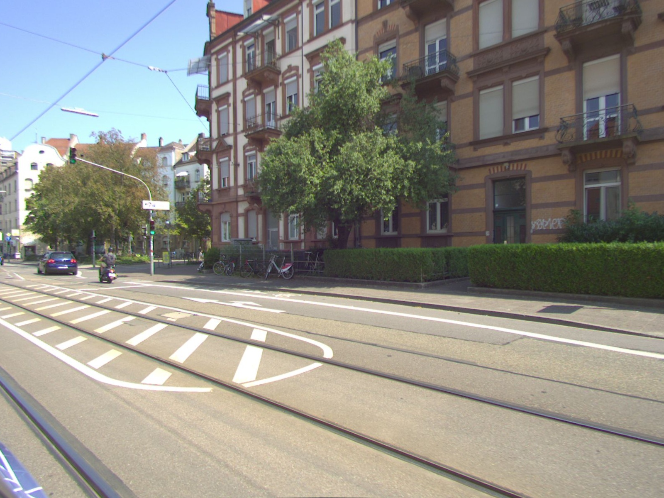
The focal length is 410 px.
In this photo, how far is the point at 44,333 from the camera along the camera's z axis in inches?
320

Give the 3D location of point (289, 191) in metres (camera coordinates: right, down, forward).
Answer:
(-1.47, -1.92, 14.19)

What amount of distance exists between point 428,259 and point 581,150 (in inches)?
265

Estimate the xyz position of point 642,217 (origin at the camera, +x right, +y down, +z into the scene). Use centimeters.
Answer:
(875, -87, 1174)

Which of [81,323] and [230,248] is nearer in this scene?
[81,323]

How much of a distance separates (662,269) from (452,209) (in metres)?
9.45

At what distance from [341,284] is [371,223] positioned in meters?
6.02

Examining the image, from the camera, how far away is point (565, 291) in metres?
9.97

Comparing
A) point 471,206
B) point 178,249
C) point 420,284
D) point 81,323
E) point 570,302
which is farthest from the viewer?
point 178,249

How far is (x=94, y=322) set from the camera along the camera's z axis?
30.7ft

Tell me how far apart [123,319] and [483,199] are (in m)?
13.6

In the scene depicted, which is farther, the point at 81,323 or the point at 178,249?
the point at 178,249

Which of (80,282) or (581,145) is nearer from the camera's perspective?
(581,145)

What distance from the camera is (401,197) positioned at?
15.3 m

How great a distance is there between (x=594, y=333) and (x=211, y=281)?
17.0m

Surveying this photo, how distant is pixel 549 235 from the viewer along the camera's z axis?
599 inches

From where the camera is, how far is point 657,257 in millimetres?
8622

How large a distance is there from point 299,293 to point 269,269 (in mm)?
4968

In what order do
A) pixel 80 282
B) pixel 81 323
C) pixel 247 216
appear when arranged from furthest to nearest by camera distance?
pixel 247 216
pixel 80 282
pixel 81 323

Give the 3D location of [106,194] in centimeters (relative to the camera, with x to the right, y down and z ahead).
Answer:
(-2274, -536, 4163)

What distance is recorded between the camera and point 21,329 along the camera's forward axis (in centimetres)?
859

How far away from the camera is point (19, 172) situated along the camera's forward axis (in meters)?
72.9

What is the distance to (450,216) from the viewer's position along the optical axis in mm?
17737
